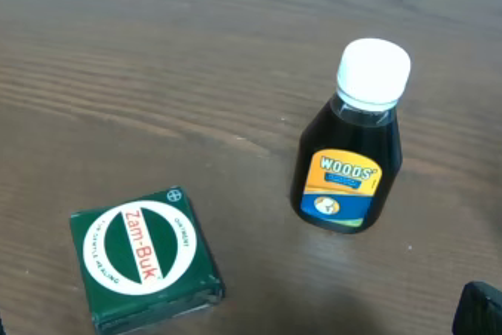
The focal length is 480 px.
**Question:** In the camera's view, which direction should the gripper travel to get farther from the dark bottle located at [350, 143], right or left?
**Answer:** left

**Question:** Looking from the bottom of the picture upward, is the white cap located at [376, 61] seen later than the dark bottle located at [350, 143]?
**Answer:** yes

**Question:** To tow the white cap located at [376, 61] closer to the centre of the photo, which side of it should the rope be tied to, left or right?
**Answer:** left

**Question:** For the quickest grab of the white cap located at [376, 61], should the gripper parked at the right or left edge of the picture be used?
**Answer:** right

